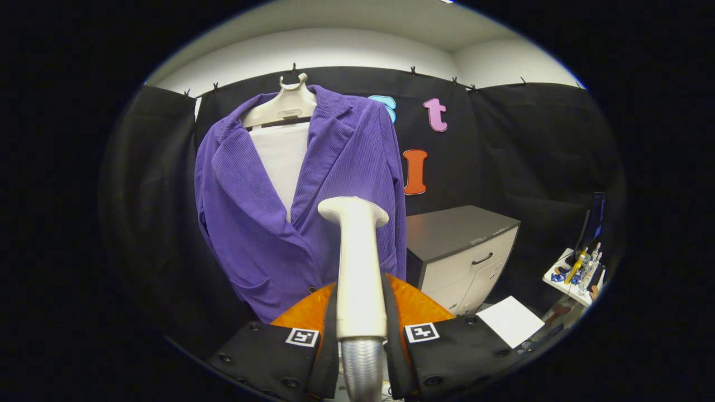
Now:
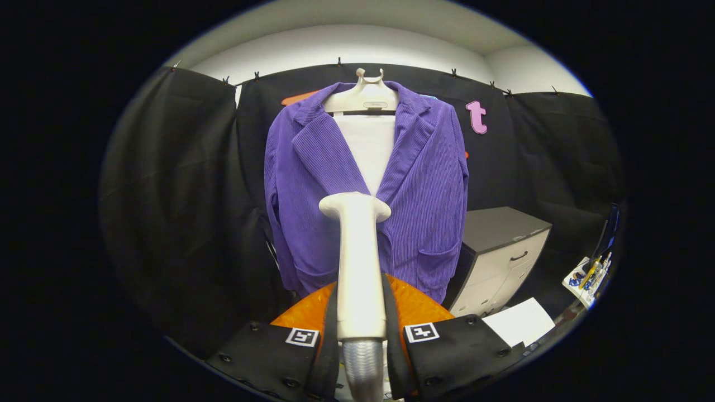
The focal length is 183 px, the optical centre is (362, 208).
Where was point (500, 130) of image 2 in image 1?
[461, 126]
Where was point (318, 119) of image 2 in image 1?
[233, 136]
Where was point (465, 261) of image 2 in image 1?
[414, 270]
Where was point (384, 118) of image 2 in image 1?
[298, 126]
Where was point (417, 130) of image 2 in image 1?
[333, 135]
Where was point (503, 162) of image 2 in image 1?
[465, 159]
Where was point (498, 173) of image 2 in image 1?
[461, 171]
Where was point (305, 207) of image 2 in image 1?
[229, 224]
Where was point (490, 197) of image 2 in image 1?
[453, 196]
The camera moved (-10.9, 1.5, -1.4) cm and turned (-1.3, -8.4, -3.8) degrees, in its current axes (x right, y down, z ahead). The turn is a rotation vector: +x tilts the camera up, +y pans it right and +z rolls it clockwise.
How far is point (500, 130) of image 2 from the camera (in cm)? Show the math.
Match in image 1: (461, 126)
Lens distortion: too large to triangulate
Estimated depth ~ 98.3 cm
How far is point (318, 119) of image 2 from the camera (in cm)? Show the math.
Match in image 1: (233, 136)
Lens distortion: too large to triangulate
Estimated depth ~ 29.3 cm
